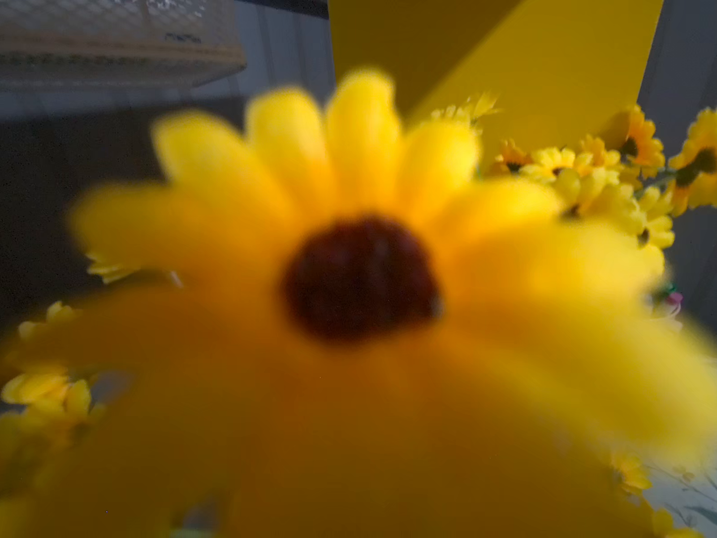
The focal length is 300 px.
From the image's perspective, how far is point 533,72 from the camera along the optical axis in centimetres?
19.2

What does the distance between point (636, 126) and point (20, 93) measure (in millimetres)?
382

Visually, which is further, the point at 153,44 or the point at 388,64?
the point at 388,64

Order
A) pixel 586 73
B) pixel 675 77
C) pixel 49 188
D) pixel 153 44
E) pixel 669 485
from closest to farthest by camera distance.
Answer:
pixel 153 44 < pixel 586 73 < pixel 49 188 < pixel 669 485 < pixel 675 77

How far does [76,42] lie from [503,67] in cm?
23.4

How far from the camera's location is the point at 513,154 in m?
0.18

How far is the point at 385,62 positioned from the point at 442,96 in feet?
0.17

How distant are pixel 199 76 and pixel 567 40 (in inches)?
9.31

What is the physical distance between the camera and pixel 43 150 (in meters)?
0.20

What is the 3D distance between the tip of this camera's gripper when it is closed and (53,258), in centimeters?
26.7

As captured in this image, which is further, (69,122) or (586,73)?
(69,122)

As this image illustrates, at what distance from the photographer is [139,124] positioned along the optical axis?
0.819ft

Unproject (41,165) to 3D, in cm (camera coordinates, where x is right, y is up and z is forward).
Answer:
(-22.9, 7.0, 20.4)

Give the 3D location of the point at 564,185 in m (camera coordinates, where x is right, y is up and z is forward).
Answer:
(0.074, 0.028, 0.114)

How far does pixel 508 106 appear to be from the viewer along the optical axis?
8.10 inches

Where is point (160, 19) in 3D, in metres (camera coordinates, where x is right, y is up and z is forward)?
(-0.110, 0.130, 0.161)

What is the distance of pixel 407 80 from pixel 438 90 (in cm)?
2.5

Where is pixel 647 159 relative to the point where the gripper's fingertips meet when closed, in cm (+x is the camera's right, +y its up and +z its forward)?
(16.1, 10.6, 7.7)

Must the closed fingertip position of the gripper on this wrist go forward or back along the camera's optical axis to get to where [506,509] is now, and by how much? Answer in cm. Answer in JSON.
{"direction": "back", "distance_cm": 4.6}

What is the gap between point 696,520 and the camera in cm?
26.5

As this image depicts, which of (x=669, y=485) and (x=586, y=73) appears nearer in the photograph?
(x=586, y=73)

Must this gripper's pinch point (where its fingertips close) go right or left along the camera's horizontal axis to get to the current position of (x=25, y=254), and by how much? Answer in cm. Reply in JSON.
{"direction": "left", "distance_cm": 23.7}

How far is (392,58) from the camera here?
0.753 feet

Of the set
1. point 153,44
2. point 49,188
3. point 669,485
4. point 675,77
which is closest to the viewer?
point 153,44

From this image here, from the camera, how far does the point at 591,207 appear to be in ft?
0.38

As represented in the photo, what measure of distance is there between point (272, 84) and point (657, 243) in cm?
37.5

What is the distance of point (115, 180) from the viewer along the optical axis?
0.24 m
